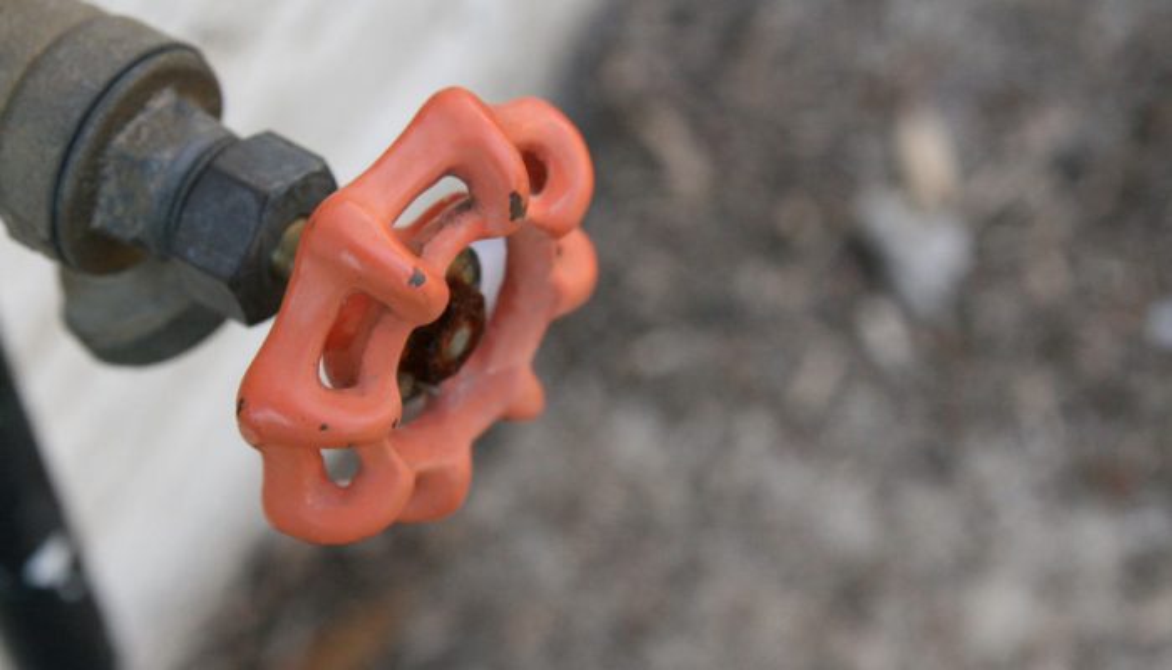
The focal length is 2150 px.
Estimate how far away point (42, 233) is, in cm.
26.8
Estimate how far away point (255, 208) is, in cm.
25.8
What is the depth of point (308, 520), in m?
0.237
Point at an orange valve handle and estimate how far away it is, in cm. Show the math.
Location: (404, 297)
Edges: (290, 531), (541, 103)
Apparent size = sqrt((541 - 290)^2 + (531 - 103)^2) = 496 px
Real size ≈ 5.3 cm
Depth = focal length * real size / apparent size = 2150 * 5.3 / 496 = 23.0 cm
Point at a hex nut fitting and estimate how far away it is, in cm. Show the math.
Location: (245, 223)
Edges: (206, 305), (285, 139)
Apparent size = sqrt((285 - 206)^2 + (305 - 139)^2) = 184 px
Real size ≈ 2.2 cm
Depth = focal length * real size / apparent size = 2150 * 2.2 / 184 = 25.7 cm
